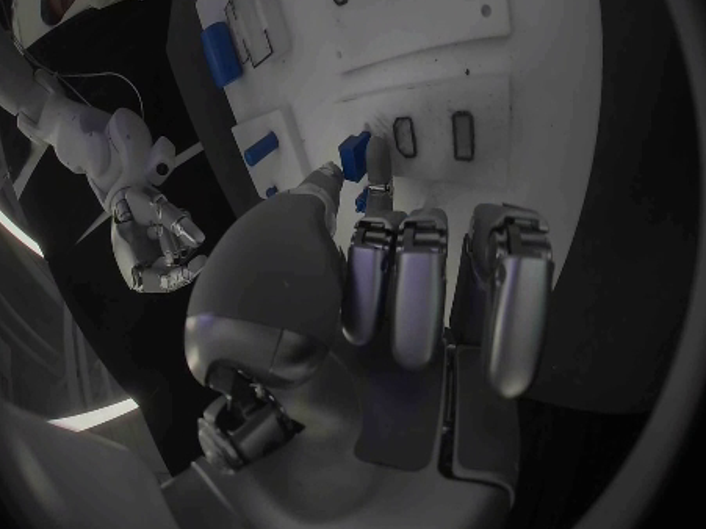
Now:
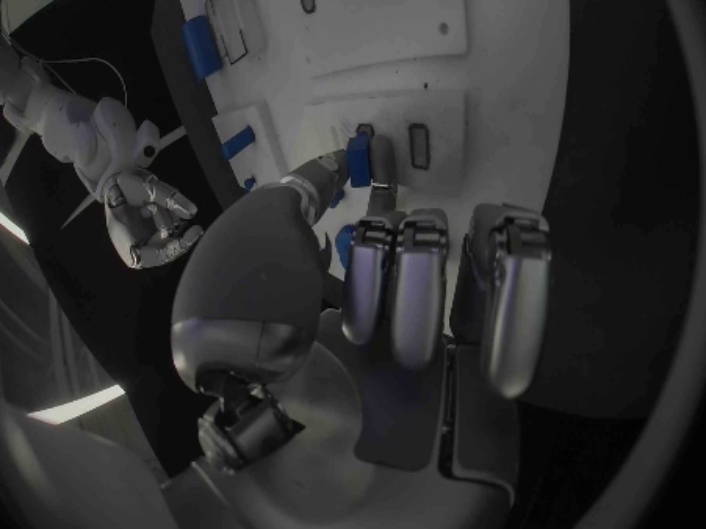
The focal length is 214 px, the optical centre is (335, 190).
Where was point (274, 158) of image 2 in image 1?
[299, 164]
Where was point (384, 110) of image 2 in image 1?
[424, 100]
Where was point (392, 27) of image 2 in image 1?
[432, 12]
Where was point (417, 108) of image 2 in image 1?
[460, 96]
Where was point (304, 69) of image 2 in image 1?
[335, 65]
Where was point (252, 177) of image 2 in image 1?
[274, 186]
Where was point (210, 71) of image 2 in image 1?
[229, 79]
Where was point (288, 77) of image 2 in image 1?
[316, 76]
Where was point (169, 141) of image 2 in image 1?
[185, 158]
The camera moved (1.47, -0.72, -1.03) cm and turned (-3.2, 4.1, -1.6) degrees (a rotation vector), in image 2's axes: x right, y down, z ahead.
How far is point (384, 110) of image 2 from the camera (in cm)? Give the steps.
Same point in image 1: (424, 100)
Lens distortion: too large to triangulate
Depth by eye ≈ 12.2 cm
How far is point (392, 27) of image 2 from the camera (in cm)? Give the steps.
Same point in image 1: (432, 12)
Lens distortion: too large to triangulate
Depth by eye ≈ 9.4 cm
